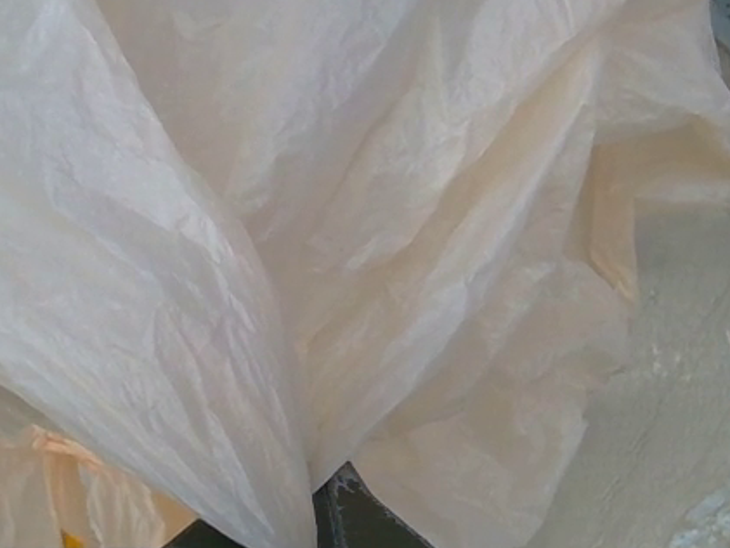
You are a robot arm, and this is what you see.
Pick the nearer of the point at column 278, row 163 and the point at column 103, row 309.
The point at column 103, row 309.

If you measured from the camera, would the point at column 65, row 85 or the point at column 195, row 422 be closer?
The point at column 195, row 422.

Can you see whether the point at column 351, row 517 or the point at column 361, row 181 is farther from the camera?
The point at column 361, row 181.

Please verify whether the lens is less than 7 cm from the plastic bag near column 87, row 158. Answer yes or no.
No.

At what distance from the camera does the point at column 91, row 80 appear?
Approx. 11.3 cm.

